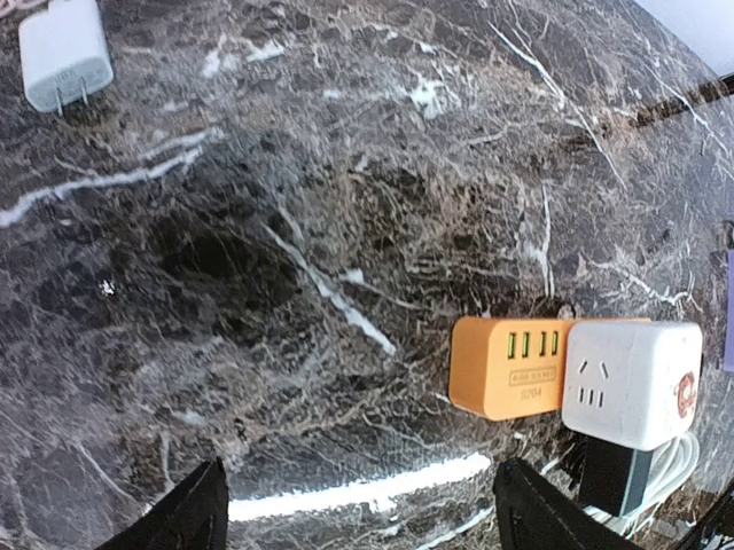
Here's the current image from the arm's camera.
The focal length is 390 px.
Question: Moving the orange socket strip at pixel [508, 361] the least distance sideways to touch a side border, which border, left or right, would it touch?
Answer: Right

Question: Relative to the orange socket strip at pixel [508, 361], does the gripper go toward or away from it when sliding slightly left in the camera's view?
Answer: Away from

Question: Looking through the wrist camera, on which side of the gripper would you find the white plug at pixel [631, 392]: left or right?
Answer: Right

